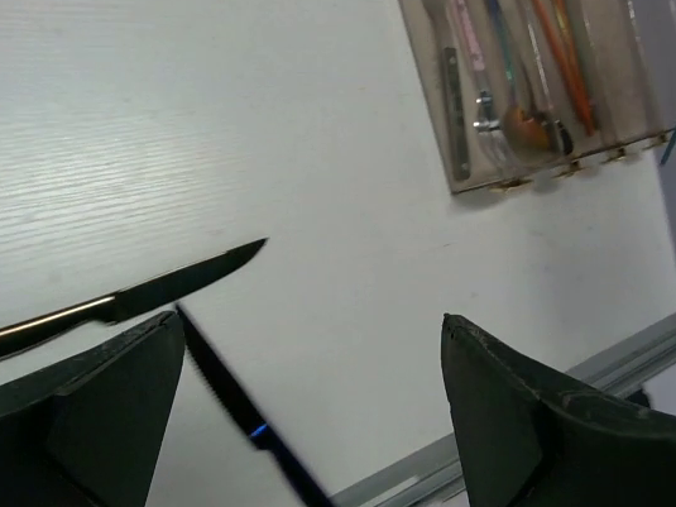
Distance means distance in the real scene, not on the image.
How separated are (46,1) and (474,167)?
335 mm

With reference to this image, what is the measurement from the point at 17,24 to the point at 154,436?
0.943 ft

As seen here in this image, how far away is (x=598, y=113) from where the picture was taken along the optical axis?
55.0 centimetres

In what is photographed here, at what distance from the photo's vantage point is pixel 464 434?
123 millimetres

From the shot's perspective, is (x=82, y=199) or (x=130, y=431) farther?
(x=82, y=199)

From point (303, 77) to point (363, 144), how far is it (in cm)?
6.9

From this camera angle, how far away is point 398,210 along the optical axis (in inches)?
16.29

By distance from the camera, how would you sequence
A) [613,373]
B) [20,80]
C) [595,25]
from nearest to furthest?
[20,80]
[613,373]
[595,25]

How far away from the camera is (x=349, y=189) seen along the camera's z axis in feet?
1.29

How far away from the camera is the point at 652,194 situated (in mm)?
594

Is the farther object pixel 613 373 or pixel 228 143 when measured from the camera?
pixel 613 373

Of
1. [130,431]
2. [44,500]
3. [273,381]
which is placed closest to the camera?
[44,500]

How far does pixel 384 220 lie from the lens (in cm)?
40.6

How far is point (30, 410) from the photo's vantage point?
7.4cm

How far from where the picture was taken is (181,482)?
1.026 ft

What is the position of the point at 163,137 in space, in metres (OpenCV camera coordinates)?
(-0.115, -0.077, 0.328)

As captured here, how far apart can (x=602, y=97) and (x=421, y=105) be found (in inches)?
10.06

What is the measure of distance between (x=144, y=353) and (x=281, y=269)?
243 millimetres

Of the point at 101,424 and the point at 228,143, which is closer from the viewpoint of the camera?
the point at 101,424

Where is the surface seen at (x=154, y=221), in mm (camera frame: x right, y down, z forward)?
(-119, -20, 320)

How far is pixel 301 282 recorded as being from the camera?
1.200ft

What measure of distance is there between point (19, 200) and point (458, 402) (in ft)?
0.91

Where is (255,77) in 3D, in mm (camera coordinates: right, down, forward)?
(-60, -128, 363)
